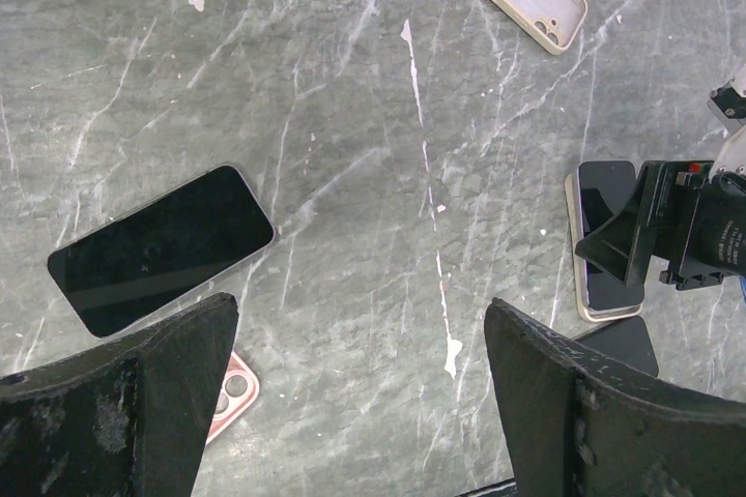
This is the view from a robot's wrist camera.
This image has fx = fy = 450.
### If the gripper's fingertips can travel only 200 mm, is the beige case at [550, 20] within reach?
No

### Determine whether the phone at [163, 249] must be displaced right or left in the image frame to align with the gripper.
Right

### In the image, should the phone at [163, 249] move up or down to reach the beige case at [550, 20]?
Up

